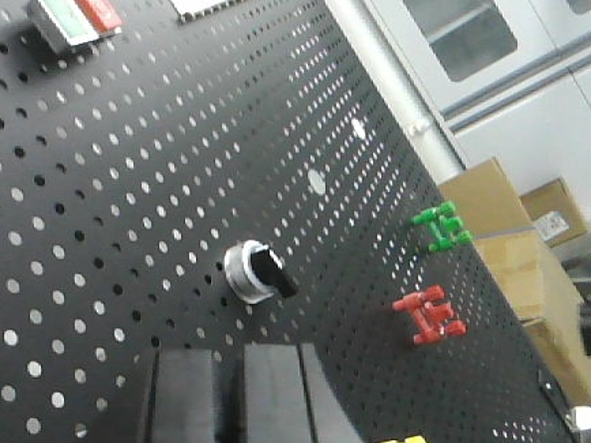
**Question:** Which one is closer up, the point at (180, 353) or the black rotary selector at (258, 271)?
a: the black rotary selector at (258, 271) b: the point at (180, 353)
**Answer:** b: the point at (180, 353)

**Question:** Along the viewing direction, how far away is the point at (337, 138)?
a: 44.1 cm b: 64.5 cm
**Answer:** b: 64.5 cm

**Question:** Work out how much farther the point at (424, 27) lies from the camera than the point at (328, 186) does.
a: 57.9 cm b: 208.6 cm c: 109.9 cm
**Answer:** b: 208.6 cm

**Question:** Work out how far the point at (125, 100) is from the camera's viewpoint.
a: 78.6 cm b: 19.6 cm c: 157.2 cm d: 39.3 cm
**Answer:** d: 39.3 cm

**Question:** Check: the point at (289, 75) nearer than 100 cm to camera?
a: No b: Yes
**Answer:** b: Yes

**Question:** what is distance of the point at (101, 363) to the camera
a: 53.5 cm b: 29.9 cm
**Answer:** b: 29.9 cm

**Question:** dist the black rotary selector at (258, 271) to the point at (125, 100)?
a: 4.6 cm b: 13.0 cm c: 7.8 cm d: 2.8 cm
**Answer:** b: 13.0 cm

